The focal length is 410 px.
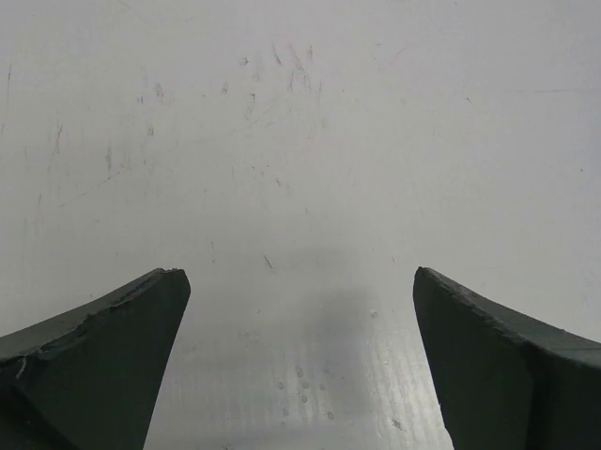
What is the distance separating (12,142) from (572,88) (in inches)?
14.02

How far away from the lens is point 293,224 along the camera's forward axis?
22.8cm

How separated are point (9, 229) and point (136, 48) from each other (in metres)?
0.14

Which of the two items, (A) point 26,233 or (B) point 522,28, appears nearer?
(A) point 26,233

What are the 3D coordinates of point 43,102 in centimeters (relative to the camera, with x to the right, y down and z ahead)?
(-15.7, -7.5, 24.7)

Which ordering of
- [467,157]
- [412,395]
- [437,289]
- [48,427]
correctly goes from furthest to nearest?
1. [467,157]
2. [412,395]
3. [437,289]
4. [48,427]

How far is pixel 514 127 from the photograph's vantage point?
0.26 m

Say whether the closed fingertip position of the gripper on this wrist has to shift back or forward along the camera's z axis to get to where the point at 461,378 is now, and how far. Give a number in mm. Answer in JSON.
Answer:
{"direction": "back", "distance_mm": 41}

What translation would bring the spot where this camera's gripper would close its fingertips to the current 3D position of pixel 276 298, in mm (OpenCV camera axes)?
(-10, 19, 64)

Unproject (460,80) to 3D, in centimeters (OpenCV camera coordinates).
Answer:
(10.5, -9.5, 26.8)

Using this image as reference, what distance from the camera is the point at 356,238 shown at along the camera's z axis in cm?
22.7

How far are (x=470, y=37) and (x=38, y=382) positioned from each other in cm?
31.1

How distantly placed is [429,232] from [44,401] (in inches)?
7.89

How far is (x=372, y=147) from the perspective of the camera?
0.811 feet

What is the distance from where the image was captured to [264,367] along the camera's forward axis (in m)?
0.20

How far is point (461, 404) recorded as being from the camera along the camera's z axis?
108 millimetres

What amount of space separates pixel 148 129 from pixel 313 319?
147 mm

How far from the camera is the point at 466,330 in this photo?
0.11 metres

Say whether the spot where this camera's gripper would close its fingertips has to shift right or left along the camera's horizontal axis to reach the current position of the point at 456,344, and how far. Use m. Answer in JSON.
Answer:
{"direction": "right", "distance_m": 0.045}

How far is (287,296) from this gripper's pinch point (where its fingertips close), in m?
0.07

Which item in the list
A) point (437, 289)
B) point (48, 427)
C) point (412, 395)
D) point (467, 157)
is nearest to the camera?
point (48, 427)

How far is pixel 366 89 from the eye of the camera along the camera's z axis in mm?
261

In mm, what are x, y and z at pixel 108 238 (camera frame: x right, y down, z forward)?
(-104, 7, 219)

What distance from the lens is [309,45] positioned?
0.889 ft

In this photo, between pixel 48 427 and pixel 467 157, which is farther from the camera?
pixel 467 157

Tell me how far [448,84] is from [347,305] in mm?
160
